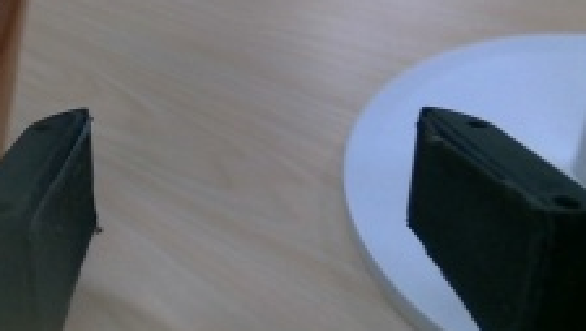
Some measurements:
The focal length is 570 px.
**Checking: how far is the surface at (438, 56) from the surface at (50, 22)?**
31.3 cm

**Based on this photo, what's the distance between the surface at (535, 22) and the surface at (240, 50)?**
18.1 cm

**Compare the surface at (550, 238) with the surface at (240, 50): which one is closer to the camera?**
the surface at (550, 238)

